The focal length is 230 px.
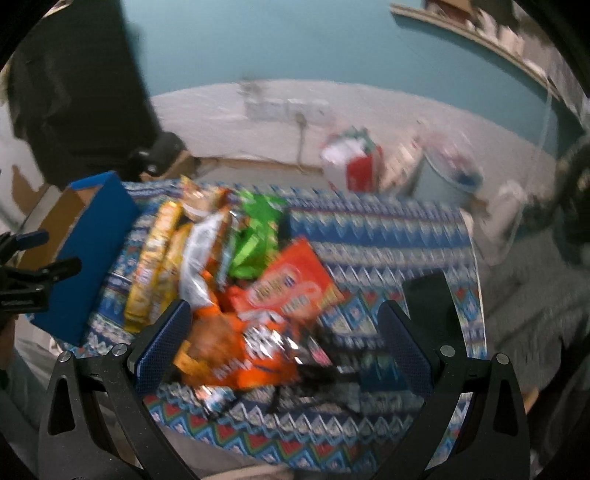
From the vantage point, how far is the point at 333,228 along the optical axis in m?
0.356

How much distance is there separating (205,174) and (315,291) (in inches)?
37.90

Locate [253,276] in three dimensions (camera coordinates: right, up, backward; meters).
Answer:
(-0.043, -0.052, -0.309)

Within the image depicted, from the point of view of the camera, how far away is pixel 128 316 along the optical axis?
249mm

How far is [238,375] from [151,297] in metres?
0.172

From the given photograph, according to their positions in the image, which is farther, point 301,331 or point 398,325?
point 301,331

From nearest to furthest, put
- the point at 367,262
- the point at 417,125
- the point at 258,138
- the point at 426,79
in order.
the point at 367,262 → the point at 426,79 → the point at 417,125 → the point at 258,138

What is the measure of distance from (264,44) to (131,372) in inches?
34.48

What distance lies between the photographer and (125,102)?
68.0 centimetres

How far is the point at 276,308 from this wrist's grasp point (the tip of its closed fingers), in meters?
0.150

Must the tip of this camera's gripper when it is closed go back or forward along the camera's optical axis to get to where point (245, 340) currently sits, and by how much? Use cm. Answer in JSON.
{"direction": "forward", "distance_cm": 7.1}

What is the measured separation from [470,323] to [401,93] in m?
0.726

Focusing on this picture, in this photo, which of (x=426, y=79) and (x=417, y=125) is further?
(x=417, y=125)

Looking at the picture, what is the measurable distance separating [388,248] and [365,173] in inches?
17.25

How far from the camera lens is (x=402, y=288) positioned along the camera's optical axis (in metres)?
0.291

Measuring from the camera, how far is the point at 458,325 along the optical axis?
233 millimetres

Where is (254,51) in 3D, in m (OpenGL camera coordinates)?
(-0.108, 0.657, -0.595)

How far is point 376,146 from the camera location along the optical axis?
66.6 centimetres

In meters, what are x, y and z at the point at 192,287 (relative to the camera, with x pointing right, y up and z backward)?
(-0.112, -0.059, -0.255)

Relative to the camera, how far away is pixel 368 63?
54.4 cm

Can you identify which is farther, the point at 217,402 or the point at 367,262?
the point at 367,262

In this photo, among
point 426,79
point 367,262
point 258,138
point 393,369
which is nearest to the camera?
point 393,369

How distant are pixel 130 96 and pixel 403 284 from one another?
1.183m

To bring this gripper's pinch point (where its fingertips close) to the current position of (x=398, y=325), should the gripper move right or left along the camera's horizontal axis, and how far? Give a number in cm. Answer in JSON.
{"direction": "right", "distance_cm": 4.8}

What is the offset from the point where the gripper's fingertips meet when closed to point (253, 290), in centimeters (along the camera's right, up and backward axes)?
(-4.1, -2.7, -14.4)

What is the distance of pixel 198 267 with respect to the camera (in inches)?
10.40

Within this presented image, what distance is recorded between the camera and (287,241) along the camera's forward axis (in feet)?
1.145
